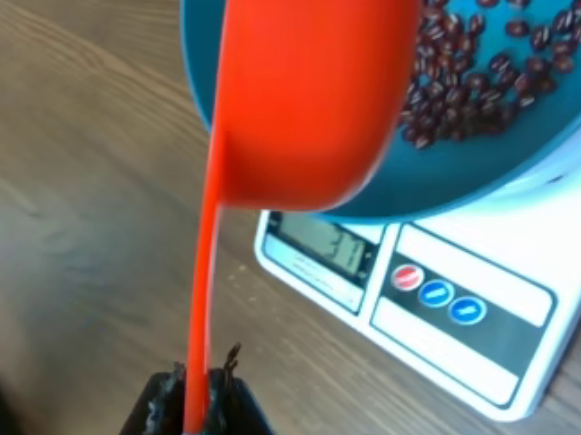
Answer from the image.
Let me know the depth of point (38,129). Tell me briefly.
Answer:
About 50.8cm.
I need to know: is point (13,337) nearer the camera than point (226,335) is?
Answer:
No.
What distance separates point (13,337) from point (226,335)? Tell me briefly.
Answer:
Somewhere around 29.8cm.
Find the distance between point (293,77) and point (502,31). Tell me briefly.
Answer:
approx 14.6cm
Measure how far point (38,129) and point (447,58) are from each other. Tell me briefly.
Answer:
I'd say 40.6cm.
